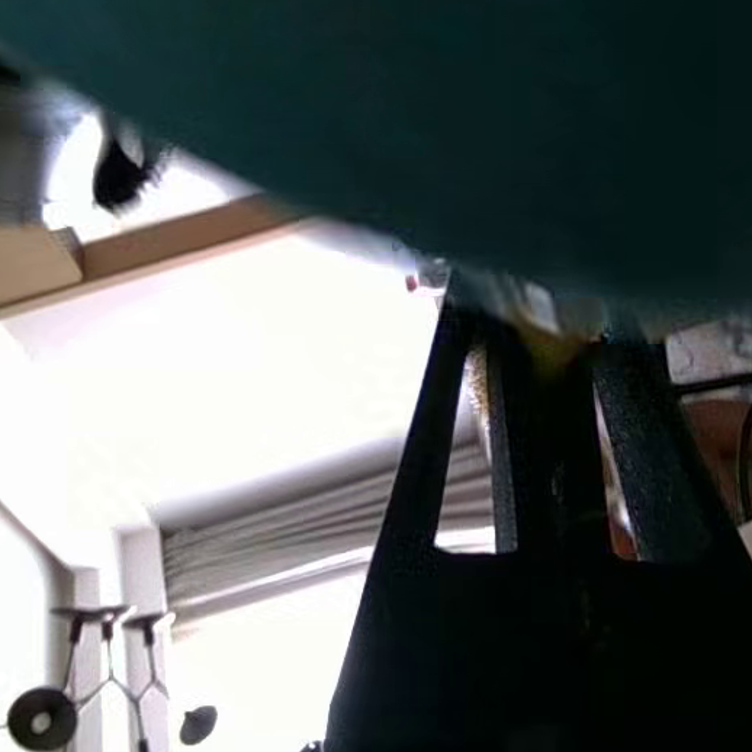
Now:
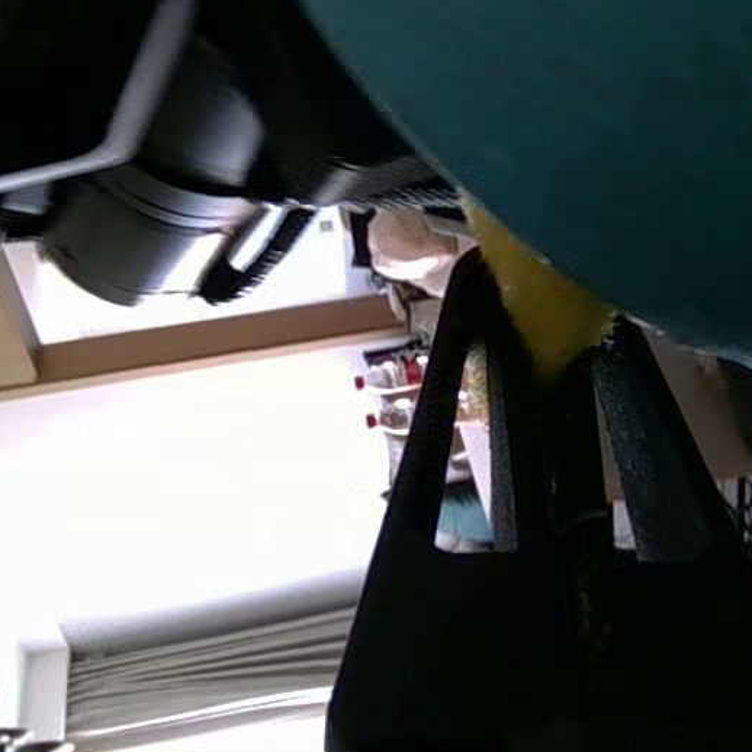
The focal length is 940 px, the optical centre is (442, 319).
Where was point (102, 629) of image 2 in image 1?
[186, 506]
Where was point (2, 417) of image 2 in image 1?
[56, 318]
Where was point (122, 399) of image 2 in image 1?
[169, 288]
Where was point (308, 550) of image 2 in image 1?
[367, 416]
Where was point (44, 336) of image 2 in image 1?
[81, 235]
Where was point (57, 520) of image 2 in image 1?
[126, 411]
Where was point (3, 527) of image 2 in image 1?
[76, 423]
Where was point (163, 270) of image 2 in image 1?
[44, 176]
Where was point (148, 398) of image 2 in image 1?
[195, 284]
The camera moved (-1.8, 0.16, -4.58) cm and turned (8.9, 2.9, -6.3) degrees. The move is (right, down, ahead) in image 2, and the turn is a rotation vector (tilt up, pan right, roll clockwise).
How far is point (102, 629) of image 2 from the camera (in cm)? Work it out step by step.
In image 1: (186, 506)
Lens distortion: small
Corrected for the turn = (186, 506) rotated by (-8.9, -2.9, 6.3) degrees = (93, 634)
Parallax in x = 93 - 102 = -9 px, too small to triangulate
Depth ≈ 436.5 cm
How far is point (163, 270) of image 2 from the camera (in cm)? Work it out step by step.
In image 1: (44, 176)
Lens distortion: small
Corrected for the turn = (44, 176) rotated by (-8.9, -2.9, 6.3) degrees = (4, 276)
Parallax in x = 4 - 163 = -159 px
Pixels from centre = 4 - 442 = -438 px
Depth = (focal length × move right - pixels from centre × move ahead) / parallax = (940 × (-1.8) - (-438) × (-4.58)) / (-159) = (-1692 - 2006.04) / (-159) = -3698.04 / (-159) = 23.3 cm
